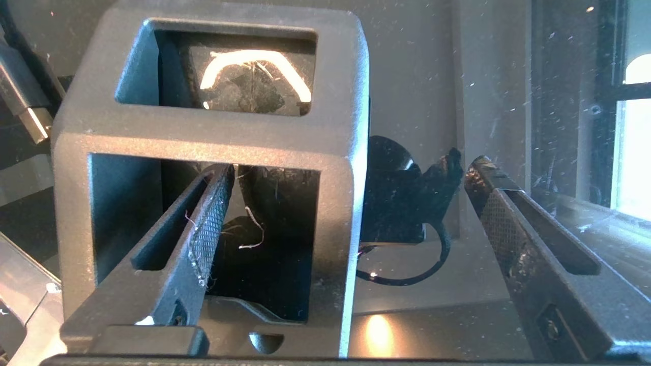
Q1. Okay, how far behind the spot at pixel <121, 72> does the spot at pixel <29, 140> sit?
A1. The spot at pixel <29, 140> is farther by 3.5 centimeters.

Q2. How much distance lies between the spot at pixel <270, 316> and the spot at pixel <29, 140>, point to point?
A2. I'd say 13.1 centimeters.

Q3. how far is it the spot at pixel <118, 204> to the spot at pixel <274, 120>
A3. Around 6.4 centimeters.

Q4. is the camera less than 8 centimeters away from the spot at pixel <118, 204>
A4. no

Q5. depth from camera for the spot at pixel <270, 316>
A5. 11.0 centimeters, roughly.

